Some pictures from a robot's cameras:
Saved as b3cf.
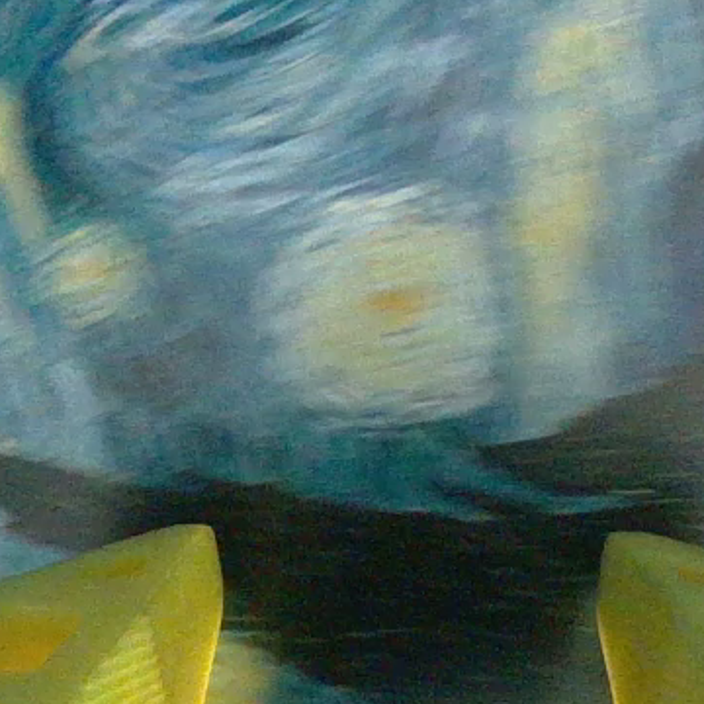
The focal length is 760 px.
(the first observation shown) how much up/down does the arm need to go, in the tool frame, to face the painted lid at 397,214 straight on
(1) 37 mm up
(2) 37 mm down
(1) 37 mm up
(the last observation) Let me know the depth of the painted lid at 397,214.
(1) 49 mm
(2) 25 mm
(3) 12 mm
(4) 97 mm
(4) 97 mm
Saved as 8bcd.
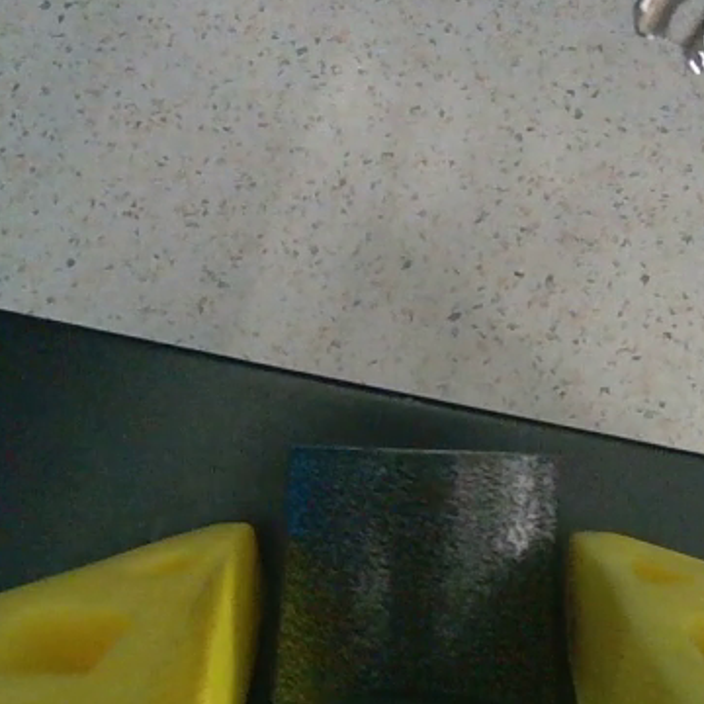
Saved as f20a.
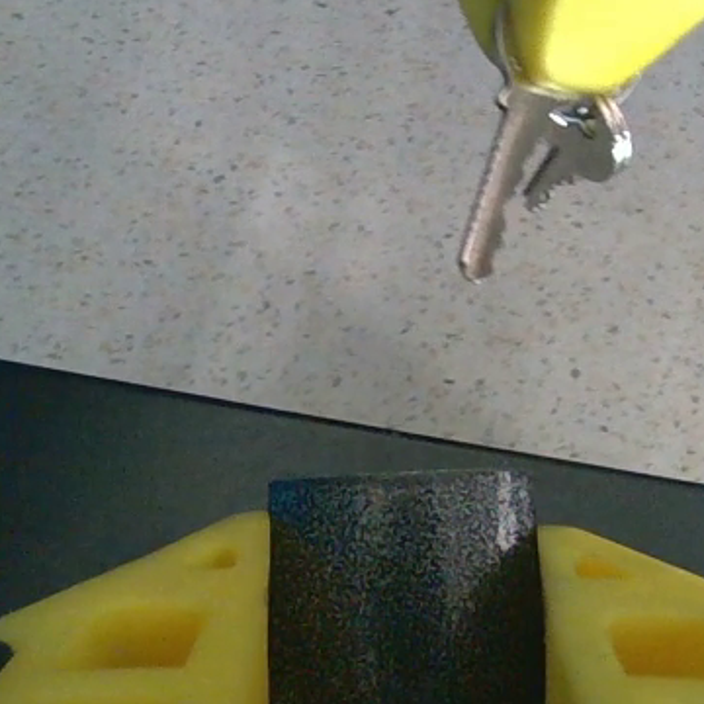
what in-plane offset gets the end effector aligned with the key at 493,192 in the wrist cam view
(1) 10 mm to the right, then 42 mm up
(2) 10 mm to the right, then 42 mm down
(1) 10 mm to the right, then 42 mm up
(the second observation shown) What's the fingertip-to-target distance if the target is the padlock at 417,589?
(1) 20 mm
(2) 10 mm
(2) 10 mm
